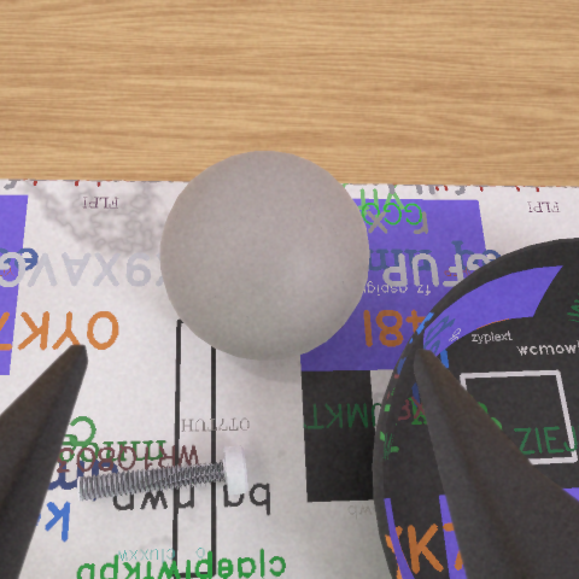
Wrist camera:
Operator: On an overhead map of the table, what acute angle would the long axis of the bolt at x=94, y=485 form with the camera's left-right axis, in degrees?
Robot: 8°.
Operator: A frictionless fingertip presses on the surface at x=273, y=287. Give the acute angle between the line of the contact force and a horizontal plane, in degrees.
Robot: 54°.
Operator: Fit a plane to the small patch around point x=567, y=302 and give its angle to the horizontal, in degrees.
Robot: 65°.
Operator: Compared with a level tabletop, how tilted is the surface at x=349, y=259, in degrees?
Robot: 49°.
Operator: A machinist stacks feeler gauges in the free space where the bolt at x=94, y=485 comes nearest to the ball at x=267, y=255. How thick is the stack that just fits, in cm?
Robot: 2.9 cm.
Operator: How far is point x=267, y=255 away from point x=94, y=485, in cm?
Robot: 9.4 cm.
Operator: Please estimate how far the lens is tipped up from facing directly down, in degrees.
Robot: 20°.
